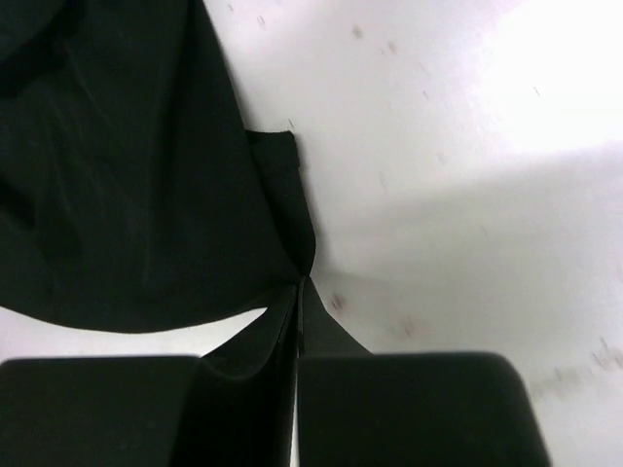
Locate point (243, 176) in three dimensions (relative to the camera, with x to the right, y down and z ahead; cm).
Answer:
(-3.2, -2.7, 17.4)

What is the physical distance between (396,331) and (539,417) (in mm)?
58

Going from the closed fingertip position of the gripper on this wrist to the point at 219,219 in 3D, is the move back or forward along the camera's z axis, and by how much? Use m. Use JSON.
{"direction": "forward", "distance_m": 0.036}

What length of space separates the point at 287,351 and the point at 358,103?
0.102 meters

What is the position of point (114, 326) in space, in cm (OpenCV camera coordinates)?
(-13.2, 5.9, 25.2)

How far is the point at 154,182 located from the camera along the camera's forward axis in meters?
0.197

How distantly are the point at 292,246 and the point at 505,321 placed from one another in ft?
0.292

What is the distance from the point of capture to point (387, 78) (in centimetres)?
13.8

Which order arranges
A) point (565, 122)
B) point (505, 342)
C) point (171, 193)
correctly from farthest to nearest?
point (171, 193) → point (505, 342) → point (565, 122)

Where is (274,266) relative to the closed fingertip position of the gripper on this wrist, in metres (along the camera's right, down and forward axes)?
(-0.013, -0.006, 0.024)

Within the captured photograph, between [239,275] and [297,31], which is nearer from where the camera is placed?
[297,31]

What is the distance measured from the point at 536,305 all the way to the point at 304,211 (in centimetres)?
9.4

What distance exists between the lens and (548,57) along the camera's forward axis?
0.113m

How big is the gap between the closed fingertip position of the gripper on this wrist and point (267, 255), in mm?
31

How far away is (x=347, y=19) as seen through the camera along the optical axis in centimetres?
14.1

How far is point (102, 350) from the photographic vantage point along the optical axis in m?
0.281

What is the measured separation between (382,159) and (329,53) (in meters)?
0.046

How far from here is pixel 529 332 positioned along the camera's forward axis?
0.132m

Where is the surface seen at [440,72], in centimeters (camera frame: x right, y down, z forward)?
(4.3, -5.6, 12.9)

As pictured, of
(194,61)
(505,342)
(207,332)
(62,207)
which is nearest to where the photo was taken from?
(505,342)

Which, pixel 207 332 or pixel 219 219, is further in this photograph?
pixel 207 332

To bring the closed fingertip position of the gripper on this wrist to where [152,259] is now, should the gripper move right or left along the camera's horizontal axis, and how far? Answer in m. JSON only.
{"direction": "left", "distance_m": 0.082}

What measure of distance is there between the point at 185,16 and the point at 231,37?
25mm

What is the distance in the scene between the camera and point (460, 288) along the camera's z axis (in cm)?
14.1

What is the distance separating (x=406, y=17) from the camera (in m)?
0.131

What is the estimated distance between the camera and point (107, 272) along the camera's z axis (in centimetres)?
24.3

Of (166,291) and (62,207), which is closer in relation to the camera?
(166,291)
